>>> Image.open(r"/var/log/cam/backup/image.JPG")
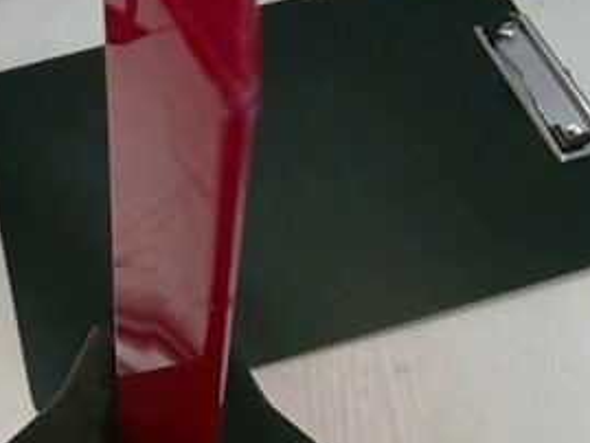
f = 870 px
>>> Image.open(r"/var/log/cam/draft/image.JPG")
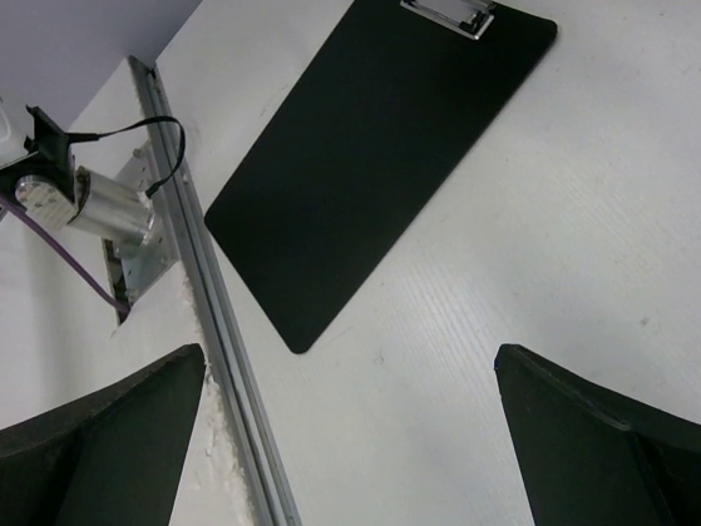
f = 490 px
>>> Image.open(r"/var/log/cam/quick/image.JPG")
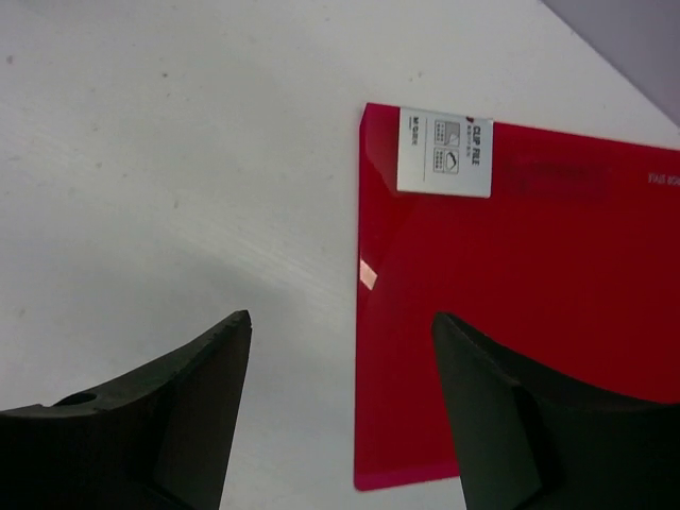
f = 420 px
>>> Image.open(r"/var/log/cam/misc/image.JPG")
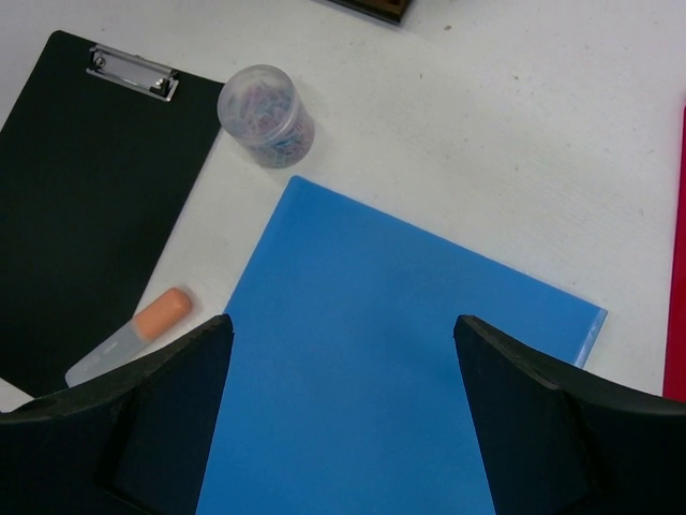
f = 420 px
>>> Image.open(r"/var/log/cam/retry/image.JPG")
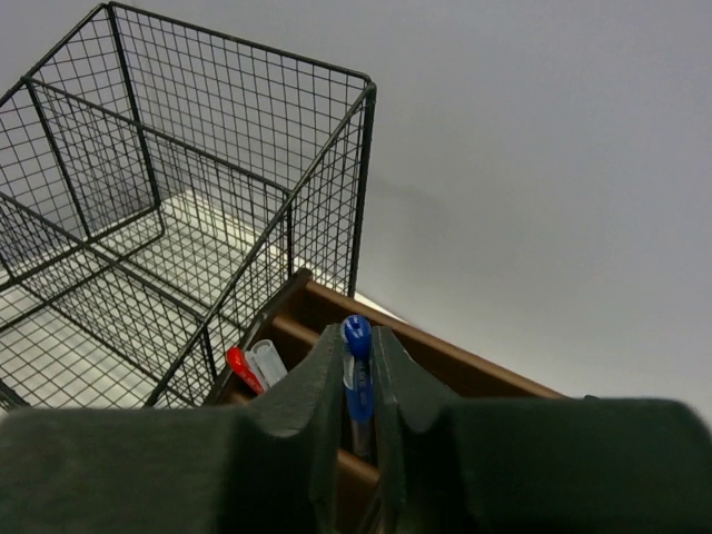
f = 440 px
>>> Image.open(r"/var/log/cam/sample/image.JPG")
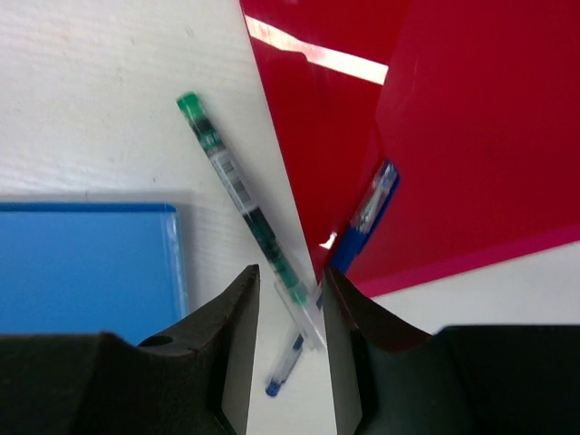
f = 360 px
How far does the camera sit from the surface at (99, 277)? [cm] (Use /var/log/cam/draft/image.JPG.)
61.5
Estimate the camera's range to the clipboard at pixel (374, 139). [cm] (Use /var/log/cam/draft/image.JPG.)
41.0
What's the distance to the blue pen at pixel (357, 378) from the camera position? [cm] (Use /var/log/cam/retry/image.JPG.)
13.9
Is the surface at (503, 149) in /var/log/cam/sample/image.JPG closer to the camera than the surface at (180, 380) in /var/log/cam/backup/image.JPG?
No.
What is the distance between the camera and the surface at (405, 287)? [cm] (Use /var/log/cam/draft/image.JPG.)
35.5
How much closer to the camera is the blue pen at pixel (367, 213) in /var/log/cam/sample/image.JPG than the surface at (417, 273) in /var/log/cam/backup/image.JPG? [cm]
23.5
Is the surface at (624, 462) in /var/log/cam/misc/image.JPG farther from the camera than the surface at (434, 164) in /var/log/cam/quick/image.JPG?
No.
